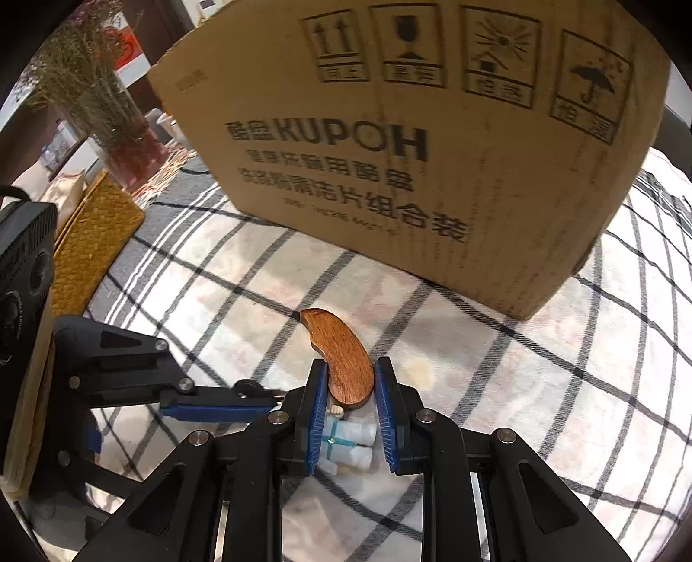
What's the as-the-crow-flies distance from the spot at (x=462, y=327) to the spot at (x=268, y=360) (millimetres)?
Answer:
109 millimeters
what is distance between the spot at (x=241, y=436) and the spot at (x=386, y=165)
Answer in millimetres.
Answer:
102 millimeters
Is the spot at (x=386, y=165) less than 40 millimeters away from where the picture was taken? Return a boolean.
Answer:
false
